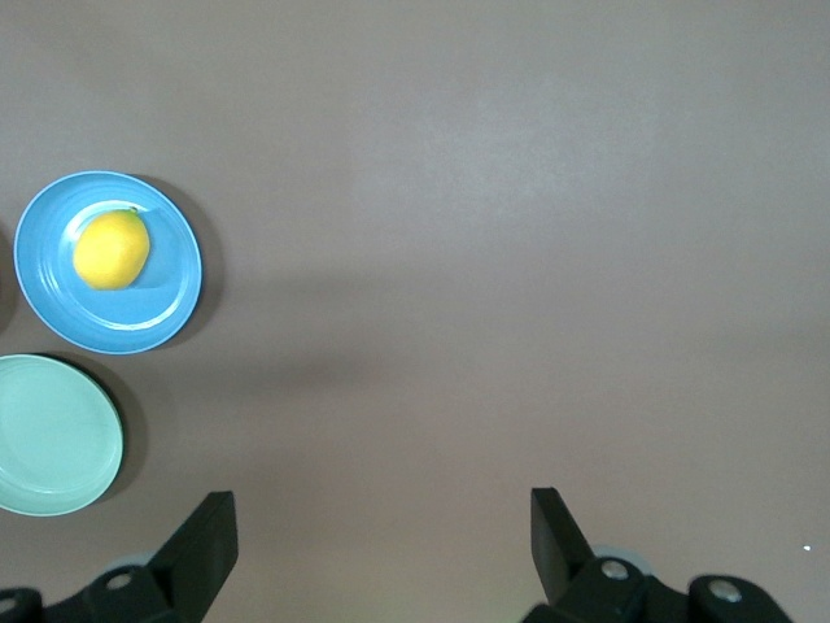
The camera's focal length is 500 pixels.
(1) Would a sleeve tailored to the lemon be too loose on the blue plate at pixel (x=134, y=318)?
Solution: no
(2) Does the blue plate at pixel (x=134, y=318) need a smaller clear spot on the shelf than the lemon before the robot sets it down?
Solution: no
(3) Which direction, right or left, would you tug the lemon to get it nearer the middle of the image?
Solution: right
